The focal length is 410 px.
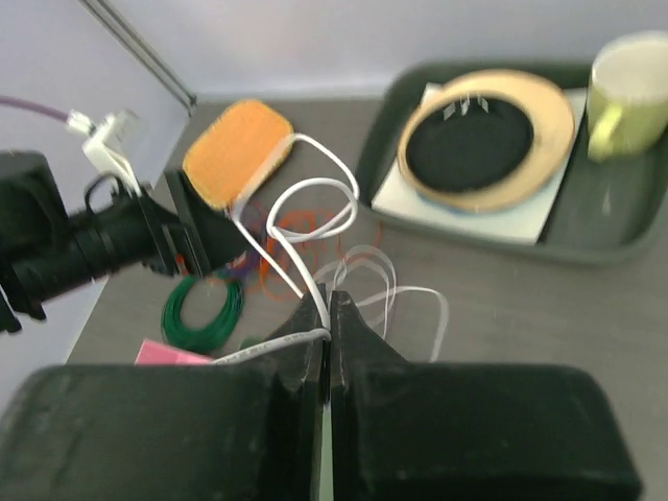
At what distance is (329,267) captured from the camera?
578 mm

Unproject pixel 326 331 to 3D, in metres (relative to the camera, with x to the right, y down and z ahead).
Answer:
(-0.002, 0.020, 0.100)

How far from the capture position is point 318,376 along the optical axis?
0.252ft

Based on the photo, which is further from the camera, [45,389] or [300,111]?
[300,111]

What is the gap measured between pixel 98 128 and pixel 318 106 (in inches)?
17.08

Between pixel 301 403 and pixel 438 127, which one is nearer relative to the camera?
pixel 301 403

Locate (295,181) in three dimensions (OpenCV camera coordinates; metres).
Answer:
(-0.065, -0.112, 0.667)

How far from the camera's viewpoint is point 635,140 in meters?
0.438

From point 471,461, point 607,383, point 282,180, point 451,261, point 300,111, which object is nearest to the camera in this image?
point 471,461

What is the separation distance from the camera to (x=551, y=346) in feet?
1.417

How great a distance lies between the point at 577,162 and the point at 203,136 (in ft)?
2.043

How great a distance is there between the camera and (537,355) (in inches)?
17.07

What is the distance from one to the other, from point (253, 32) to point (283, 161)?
0.715 ft

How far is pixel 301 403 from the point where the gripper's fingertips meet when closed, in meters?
0.103

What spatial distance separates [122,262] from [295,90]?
0.522m

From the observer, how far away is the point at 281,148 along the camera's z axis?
68.0 centimetres

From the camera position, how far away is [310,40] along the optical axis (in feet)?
2.139

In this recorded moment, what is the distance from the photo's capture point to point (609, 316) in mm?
422

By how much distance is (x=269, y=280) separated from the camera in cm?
60.8

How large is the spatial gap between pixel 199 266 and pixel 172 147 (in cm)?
57.7

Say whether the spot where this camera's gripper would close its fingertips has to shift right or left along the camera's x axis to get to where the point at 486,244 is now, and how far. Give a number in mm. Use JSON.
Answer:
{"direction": "right", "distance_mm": 167}

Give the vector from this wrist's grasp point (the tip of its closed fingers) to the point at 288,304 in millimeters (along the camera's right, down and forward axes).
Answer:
(-63, 58, 427)

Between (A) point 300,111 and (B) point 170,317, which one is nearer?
(B) point 170,317

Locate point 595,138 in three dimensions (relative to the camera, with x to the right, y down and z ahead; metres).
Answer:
(0.261, -0.112, 0.406)

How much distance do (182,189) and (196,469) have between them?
0.353 meters

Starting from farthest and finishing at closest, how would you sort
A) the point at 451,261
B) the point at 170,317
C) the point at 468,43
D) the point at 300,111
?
the point at 300,111, the point at 170,317, the point at 468,43, the point at 451,261

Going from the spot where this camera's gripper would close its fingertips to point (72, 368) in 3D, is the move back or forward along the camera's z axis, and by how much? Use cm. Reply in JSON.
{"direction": "back", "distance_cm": 11.5}
